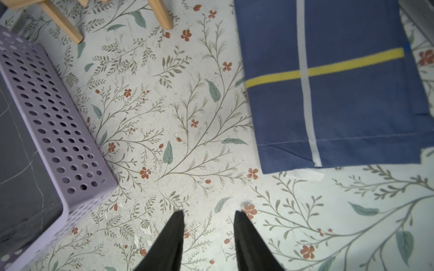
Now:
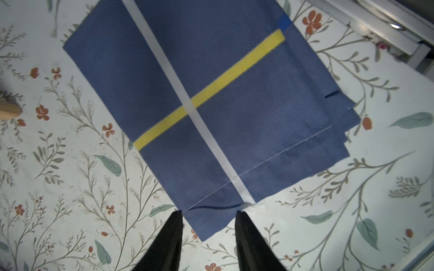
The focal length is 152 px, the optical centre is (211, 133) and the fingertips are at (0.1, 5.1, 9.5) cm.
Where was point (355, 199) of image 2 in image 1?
[405, 210]
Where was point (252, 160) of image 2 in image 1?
[333, 133]
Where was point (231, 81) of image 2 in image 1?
[345, 69]
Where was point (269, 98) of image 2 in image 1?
[370, 93]
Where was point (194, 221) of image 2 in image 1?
[267, 154]
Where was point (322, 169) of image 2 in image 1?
[390, 164]
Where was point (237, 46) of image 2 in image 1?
[363, 47]
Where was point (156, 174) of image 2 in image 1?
[254, 108]
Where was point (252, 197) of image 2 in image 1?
[320, 161]
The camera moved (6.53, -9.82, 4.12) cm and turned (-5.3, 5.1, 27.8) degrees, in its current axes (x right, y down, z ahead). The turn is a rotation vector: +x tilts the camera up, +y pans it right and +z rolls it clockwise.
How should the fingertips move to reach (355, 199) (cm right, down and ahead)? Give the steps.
In image 1: (405, 210)
Lens distortion: small
Without the rotation = (405, 210) rotated by (5.3, -5.1, -27.8) degrees = (379, 103)
Parallax in y = 103 - 199 = -96 px
Pixels from centre = 103 - 133 = -30 px
Depth = (focal length * move down - pixels from centre * move ahead) / parallax = (152 * (-9.82) - (-30) * 4.12) / (-96) = (-1492.64 - (-123.6)) / (-96) = -1369.04 / (-96) = 14.3 cm
Right of the camera ≈ 13.6 cm
Down from the camera ≈ 5.8 cm
Offset = (right, down, depth) - fingertips = (13.6, 5.8, 14.3) - (0.1, 5.1, 9.5) = (13.5, 0.7, 4.8) cm
Between the fingers? no
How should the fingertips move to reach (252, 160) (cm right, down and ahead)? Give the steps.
In image 1: (333, 133)
Lens distortion: small
Without the rotation = (333, 133) rotated by (5.3, -5.1, -27.8) degrees = (298, 68)
Parallax in y = 68 - 160 = -92 px
Pixels from centre = 68 - 133 = -65 px
Depth = (focal length * move down - pixels from centre * move ahead) / parallax = (152 * (-9.82) - (-65) * 4.12) / (-92) = (-1492.64 - (-267.8)) / (-92) = -1224.84 / (-92) = 13.3 cm
Right of the camera = (x - centre x) * depth / focal length = (252 - 211) * 13.3 / 152 = 3.6 cm
Down from the camera = (y - centre y) * depth / focal length = (160 - 133) * 13.3 / 152 = 2.4 cm
Offset = (right, down, depth) - fingertips = (3.6, 2.4, 13.3) - (0.1, 5.1, 9.5) = (3.5, -2.7, 3.8) cm
Between the fingers? no
